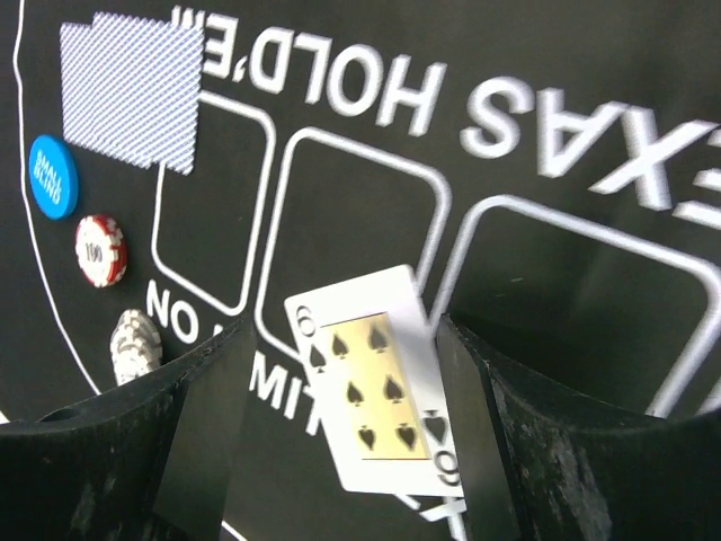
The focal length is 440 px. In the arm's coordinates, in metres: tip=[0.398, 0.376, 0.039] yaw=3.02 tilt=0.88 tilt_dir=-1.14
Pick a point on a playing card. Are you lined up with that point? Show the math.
Playing card: at (362, 333)
Where the gripper would land if lowered straight down: (377, 317)
Gap right in the picture ~ -0.007 m
Gap up in the picture ~ -0.007 m
Picture right, in the arm's axes = (cos(yaw), sin(yaw)) = (cos(3.02), sin(3.02)) = (-0.993, 0.121)
Picture up, in the arm's axes = (-sin(yaw), cos(yaw)) = (-0.121, -0.993)
Move = gap right * picture right + gap up * picture up = -0.007 * (-0.993, 0.121) + (-0.007) * (-0.121, -0.993) = (0.008, 0.006) m
Target = tip + move = (0.398, 0.376) + (0.008, 0.006) = (0.406, 0.382) m
Length of the move = sqrt(0.008**2 + 0.006**2) = 0.010 m
Lined up (within 0.02 m)? 0.010 < 0.02, so yes
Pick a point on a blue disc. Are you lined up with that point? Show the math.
Blue disc: at (51, 166)
Where the gripper would land if lowered straight down: (377, 317)
Gap right in the picture ~ -0.227 m
Gap up in the picture ~ 0.069 m
Picture right, in the arm's axes = (cos(yaw), sin(yaw)) = (cos(3.02), sin(3.02)) = (-0.993, 0.121)
Picture up, in the arm's axes = (-sin(yaw), cos(yaw)) = (-0.121, -0.993)
Move = gap right * picture right + gap up * picture up = -0.227 * (-0.993, 0.121) + 0.069 * (-0.121, -0.993) = (0.217, -0.096) m
Target = tip + move = (0.398, 0.376) + (0.217, -0.096) = (0.615, 0.280) m
Length of the move = sqrt(0.217**2 + (-0.096)**2) = 0.237 m
Lined up (within 0.02 m)? 0.237 >= 0.02, so no
